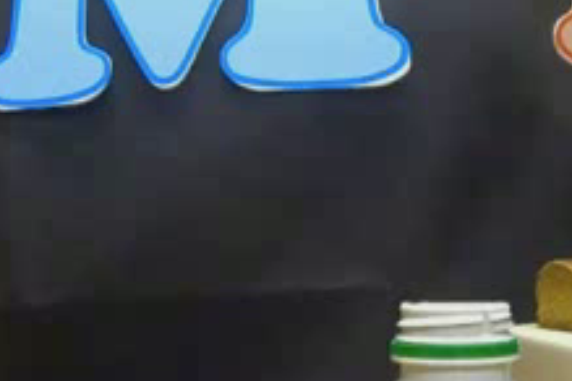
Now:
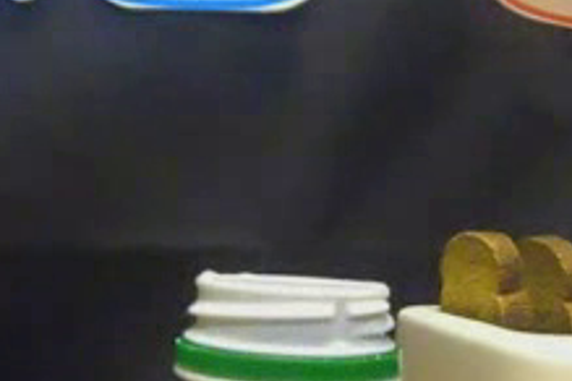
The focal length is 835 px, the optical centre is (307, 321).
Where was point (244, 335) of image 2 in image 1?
[427, 334]
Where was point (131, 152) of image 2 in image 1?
[272, 211]
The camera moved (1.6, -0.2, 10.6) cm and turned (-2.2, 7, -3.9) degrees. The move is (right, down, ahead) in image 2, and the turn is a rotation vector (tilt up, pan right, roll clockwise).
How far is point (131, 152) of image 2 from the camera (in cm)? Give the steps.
In image 1: (272, 211)
Lens distortion: too large to triangulate
Depth by eye ≈ 50.7 cm
